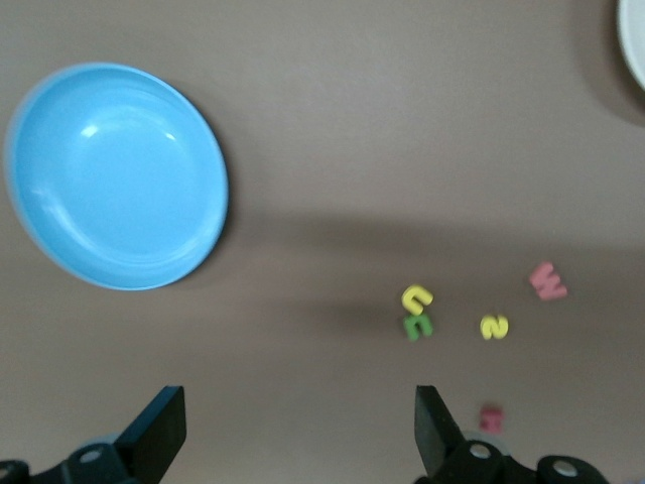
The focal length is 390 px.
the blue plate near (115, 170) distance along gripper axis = 20.3cm
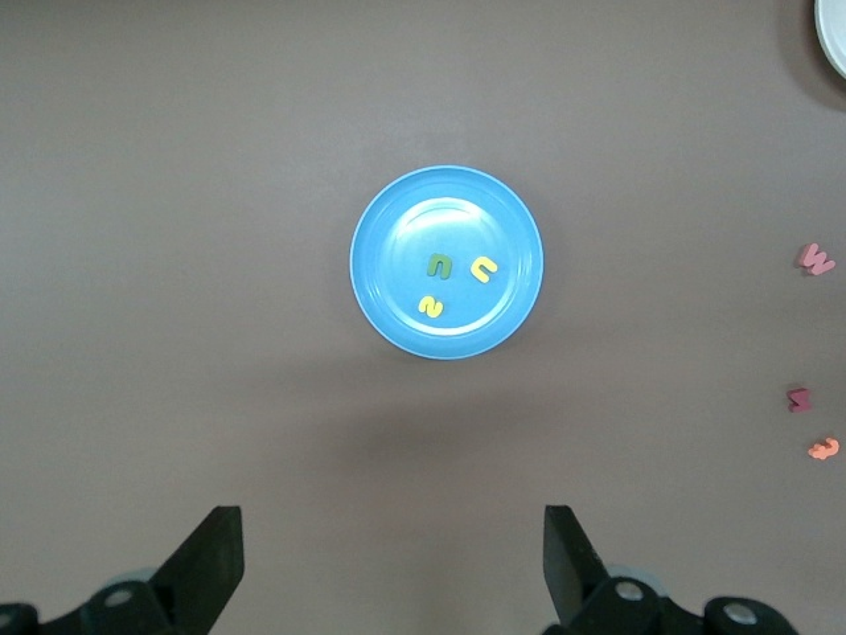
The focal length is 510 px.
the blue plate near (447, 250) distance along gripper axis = 38.5cm
